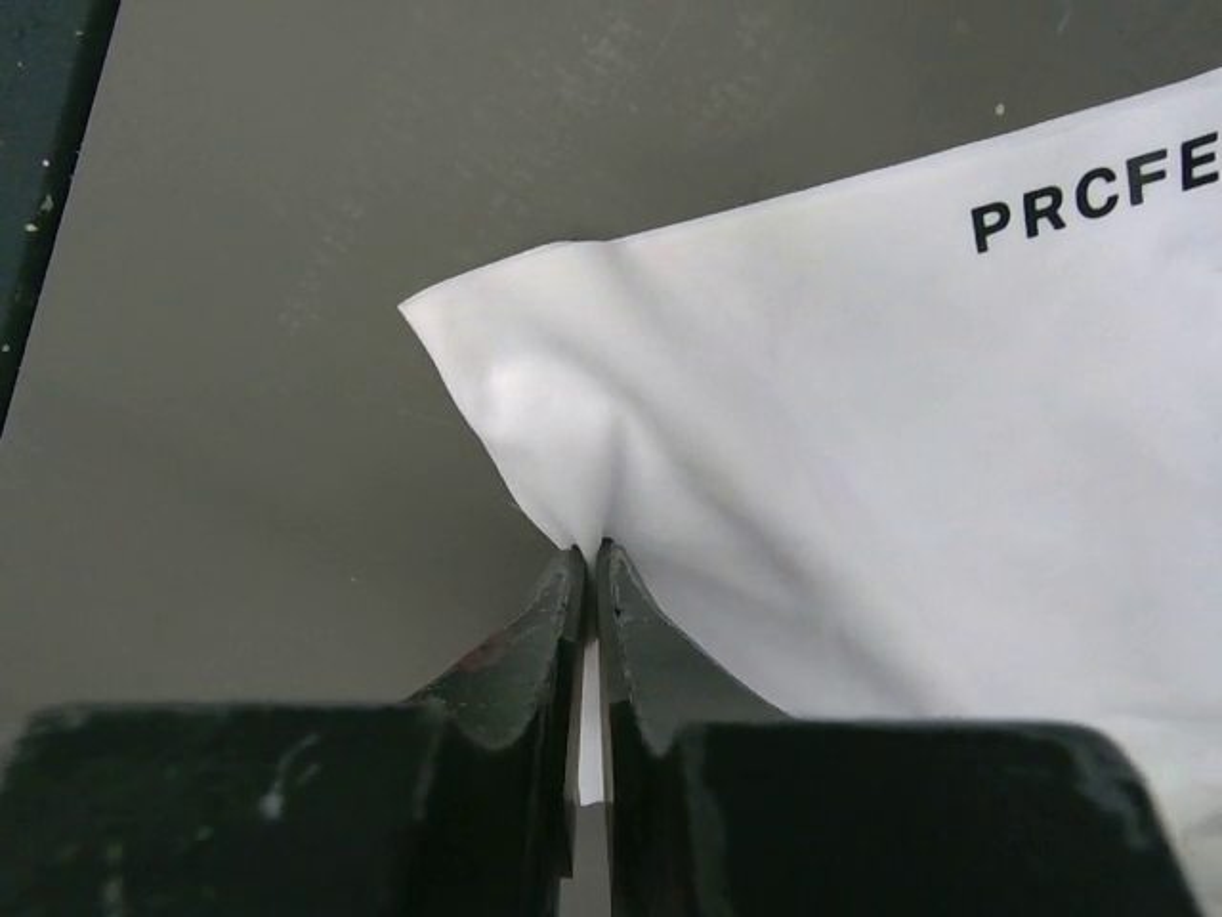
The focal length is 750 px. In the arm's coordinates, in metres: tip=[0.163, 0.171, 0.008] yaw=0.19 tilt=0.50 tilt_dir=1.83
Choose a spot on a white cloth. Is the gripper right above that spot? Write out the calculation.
White cloth: at (905, 463)
Going straight down, the gripper lands at: (592, 562)
Offset right in the picture ≈ 0.059 m
Offset up in the picture ≈ 0.023 m
Picture right, in the arm's axes = (cos(yaw), sin(yaw)) = (cos(0.19), sin(0.19)) = (0.982, 0.189)
Picture up, in the arm's axes = (-sin(yaw), cos(yaw)) = (-0.189, 0.982)
Move = offset right * picture right + offset up * picture up = 0.059 * (0.982, 0.189) + 0.023 * (-0.189, 0.982) = (0.054, 0.034) m
Target = tip + move = (0.163, 0.171) + (0.054, 0.034) = (0.217, 0.205) m
Distance to move = sqrt(0.054^2 + 0.034^2) = 0.064 m
Lined up (within 0.02 m)? 0.064 >= 0.02, so no
